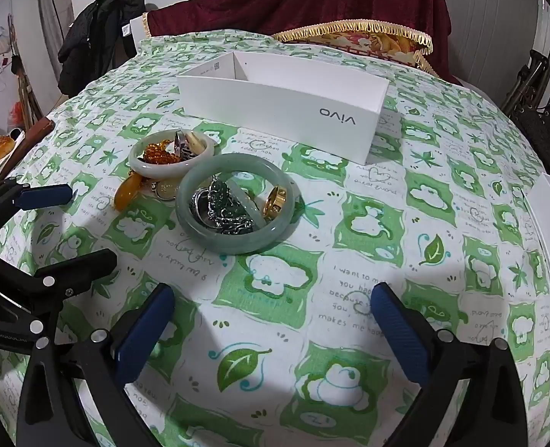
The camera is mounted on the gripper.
In this picture, how far from the camera is the point at 209,236?
A: 6.1 centimeters
B: 11.6 centimeters
B

Estimate how far from the lens the point at 162,51 is.
A: 44.4 centimeters
B: 6.0 centimeters
C: 11.7 centimeters
D: 22.8 centimeters
A

Judging from the image, how far is the point at 284,216 from the point at 244,47?
A: 44.1 centimeters
B: 75.0 centimeters
A

